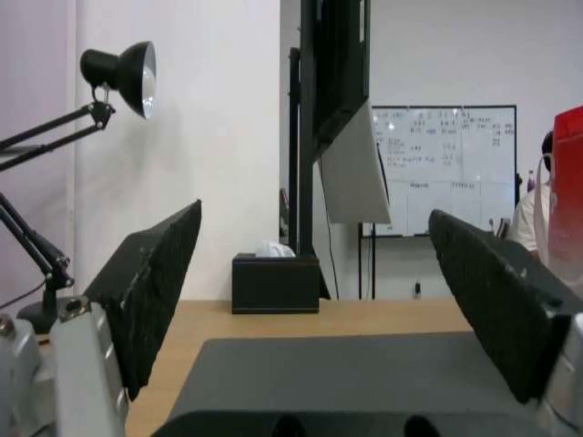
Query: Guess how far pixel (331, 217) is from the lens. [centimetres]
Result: It's 209.4 cm away.
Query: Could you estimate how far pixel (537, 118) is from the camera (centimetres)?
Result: 293.7 cm from the camera.
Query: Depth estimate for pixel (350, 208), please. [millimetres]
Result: Its depth is about 1955 mm.
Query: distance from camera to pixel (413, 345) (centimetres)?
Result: Somewhere near 49.8 cm.
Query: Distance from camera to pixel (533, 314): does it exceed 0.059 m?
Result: yep
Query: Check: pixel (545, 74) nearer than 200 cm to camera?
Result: nope
